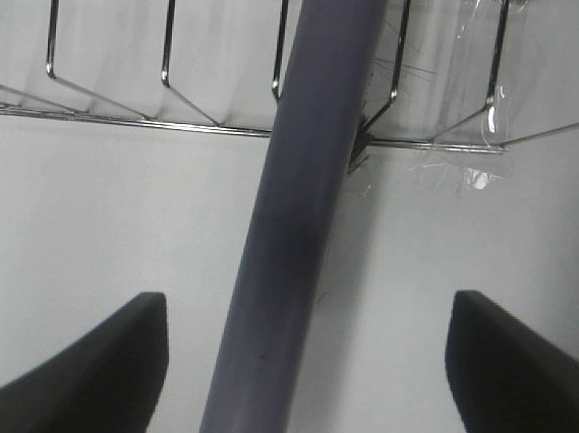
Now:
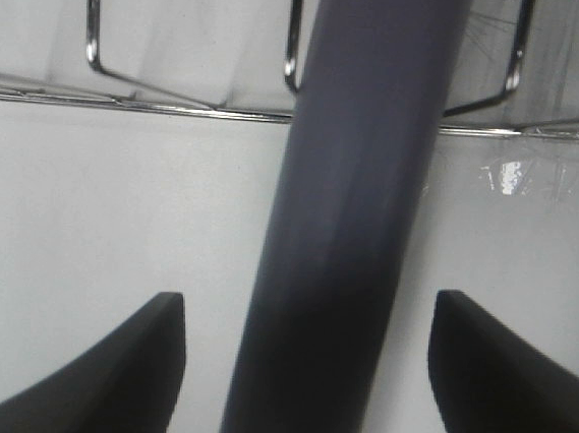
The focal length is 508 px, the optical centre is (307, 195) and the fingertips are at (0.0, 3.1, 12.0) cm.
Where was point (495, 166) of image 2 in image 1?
[417, 169]
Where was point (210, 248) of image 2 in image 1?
[209, 232]
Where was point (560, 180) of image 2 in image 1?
[463, 180]
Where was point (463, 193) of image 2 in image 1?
[396, 189]
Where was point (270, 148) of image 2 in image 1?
[256, 156]
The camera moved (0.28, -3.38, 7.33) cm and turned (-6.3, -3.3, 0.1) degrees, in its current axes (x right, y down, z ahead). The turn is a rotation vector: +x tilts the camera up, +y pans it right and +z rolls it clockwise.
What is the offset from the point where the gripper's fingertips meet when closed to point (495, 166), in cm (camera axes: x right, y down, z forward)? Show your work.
Same point in image 1: (417, 169)
Lens distortion: small
Corrected for the turn = (417, 169) rotated by (6.3, 3.3, -0.1) degrees = (449, 111)
Parallax in y = 111 − 166 = -55 px
Pixels from centre = 111 − 195 = -84 px
Depth = (focal length × move down − pixels from centre × move ahead) / parallax = (508 × (-3.38) − (-84) × 7.33) / (-55) = (-1717.04 − (-615.72)) / (-55) = -1101.32 / (-55) = 20.0 cm
Right of the camera = (x − centre x) × depth / focal length = (495 − 307) × 20.0 / 508 = 7.4 cm
Down from the camera = (y − centre y) × depth / focal length = (166 − 195) × 20.0 / 508 = -1.1 cm
Offset = (right, down, depth) − fingertips = (7.4, -1.1, 20.0) − (0.0, 3.1, 12.0) = (7.4, -4.2, 8.0) cm
Is that point where the fingertips would close? no
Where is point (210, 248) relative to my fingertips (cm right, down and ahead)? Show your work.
Same point in image 1: (209, 232)
Lens distortion: small
Corrected for the turn = (209, 232) rotated by (6.3, 3.3, -0.1) degrees = (239, 176)
Parallax in y = 176 − 248 = -72 px
Pixels from centre = 176 − 195 = -19 px
Depth = (focal length × move down − pixels from centre × move ahead) / parallax = (508 × (-3.38) − (-19) × 7.33) / (-72) = (-1717.04 − (-139.27)) / (-72) = -1577.77 / (-72) = 21.9 cm
Right of the camera = (x − centre x) × depth / focal length = (210 − 307) × 21.9 / 508 = -4.2 cm
Down from the camera = (y − centre y) × depth / focal length = (248 − 195) × 21.9 / 508 = 2.3 cm
Offset = (right, down, depth) − fingertips = (-4.2, 2.3, 21.9) − (0.0, 3.1, 12.0) = (-4.2, -0.8, 9.9) cm
Is that point where the fingertips would close? no
